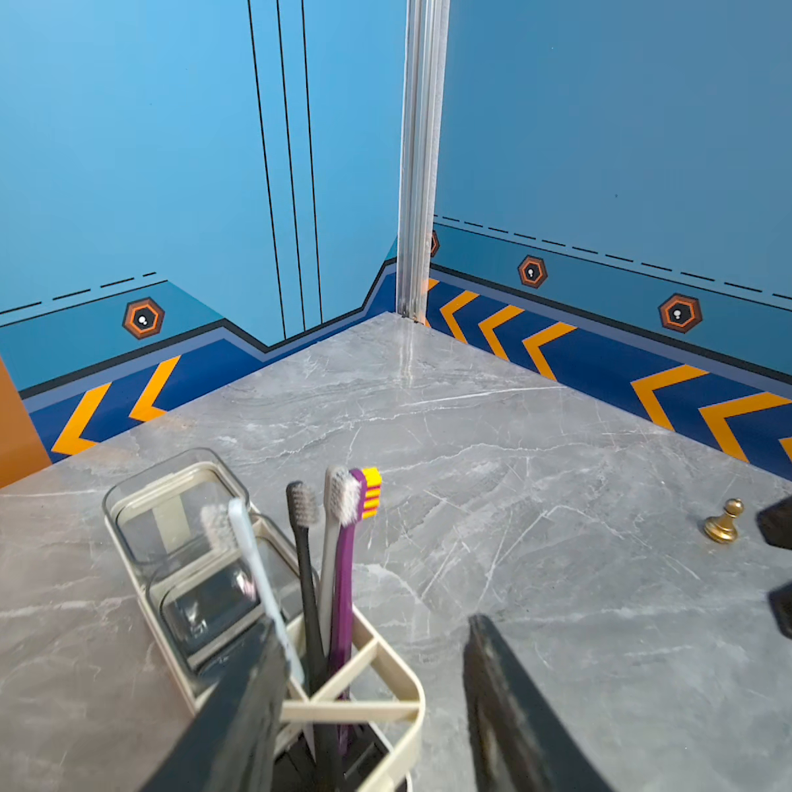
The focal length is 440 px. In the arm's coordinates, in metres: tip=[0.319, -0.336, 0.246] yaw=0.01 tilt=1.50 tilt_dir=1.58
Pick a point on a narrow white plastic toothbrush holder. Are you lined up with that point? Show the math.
Narrow white plastic toothbrush holder: pixel (406, 693)
Where the gripper would land if lowered vertically: below the picture
Error right in the picture ~ 0.018 m
Error up in the picture ~ 0.052 m
Picture right, in the arm's axes = (cos(yaw), sin(yaw)) = (cos(0.01), sin(0.01)) = (1.000, 0.010)
Picture up, in the arm's axes = (-sin(yaw), cos(yaw)) = (-0.010, 1.000)
Move = error right * picture right + error up * picture up = 0.018 * (1.000, 0.010) + 0.052 * (-0.010, 1.000) = (0.017, 0.052) m
New position = tip + move = (0.319, -0.336) + (0.017, 0.052) = (0.336, -0.284) m
Length of the move = sqrt(0.017**2 + 0.052**2) = 0.055 m
Lined up (within 0.02 m)? 0.055 >= 0.02, so no
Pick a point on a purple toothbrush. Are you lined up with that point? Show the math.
Purple toothbrush: pixel (343, 589)
Where the gripper would land if lowered vertically: below the picture
Error right in the picture ~ -0.013 m
Error up in the picture ~ 0.083 m
Picture right, in the arm's axes = (cos(yaw), sin(yaw)) = (cos(0.01), sin(0.01)) = (1.000, 0.010)
Picture up, in the arm's axes = (-sin(yaw), cos(yaw)) = (-0.010, 1.000)
Move = error right * picture right + error up * picture up = -0.013 * (1.000, 0.010) + 0.083 * (-0.010, 1.000) = (-0.014, 0.083) m
New position = tip + move = (0.319, -0.336) + (-0.014, 0.083) = (0.305, -0.253) m
Length of the move = sqrt((-0.014)**2 + 0.083**2) = 0.084 m
Lined up (within 0.02 m)? 0.084 >= 0.02, so no
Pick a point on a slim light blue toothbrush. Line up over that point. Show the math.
Slim light blue toothbrush: pixel (259, 575)
Where the gripper would land if lowered vertically: below the picture
Error right in the picture ~ -0.048 m
Error up in the picture ~ 0.068 m
Picture right, in the arm's axes = (cos(yaw), sin(yaw)) = (cos(0.01), sin(0.01)) = (1.000, 0.010)
Picture up, in the arm's axes = (-sin(yaw), cos(yaw)) = (-0.010, 1.000)
Move = error right * picture right + error up * picture up = -0.048 * (1.000, 0.010) + 0.068 * (-0.010, 1.000) = (-0.049, 0.068) m
New position = tip + move = (0.319, -0.336) + (-0.049, 0.068) = (0.270, -0.268) m
Length of the move = sqrt((-0.049)**2 + 0.068**2) = 0.084 m
Lined up already (within 0.02 m)? 0.084 >= 0.02, so no
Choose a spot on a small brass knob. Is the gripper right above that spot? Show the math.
Small brass knob: pixel (724, 523)
Where the gripper would land if lowered vertically: below the picture
Error right in the picture ~ 0.320 m
Error up in the picture ~ 0.227 m
Picture right, in the arm's axes = (cos(yaw), sin(yaw)) = (cos(0.01), sin(0.01)) = (1.000, 0.010)
Picture up, in the arm's axes = (-sin(yaw), cos(yaw)) = (-0.010, 1.000)
Move = error right * picture right + error up * picture up = 0.320 * (1.000, 0.010) + 0.227 * (-0.010, 1.000) = (0.318, 0.230) m
New position = tip + move = (0.319, -0.336) + (0.318, 0.230) = (0.637, -0.106) m
Length of the move = sqrt(0.318**2 + 0.230**2) = 0.392 m
Lined up (within 0.02 m)? 0.392 >= 0.02, so no
